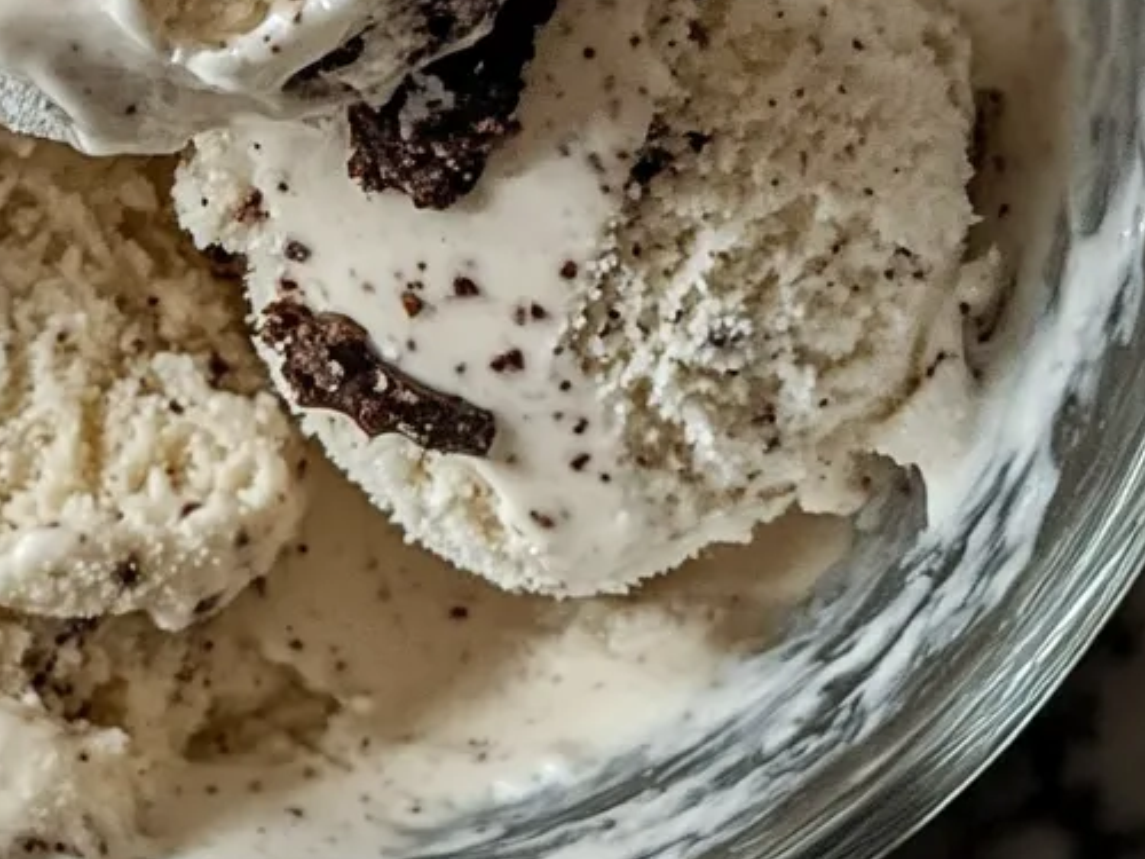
approx. length of the chocolate cookie piece at column 365, row 383 = 0.7 inches.
depth of the chocolate cookie piece at column 365, row 383 = 10.5 inches.
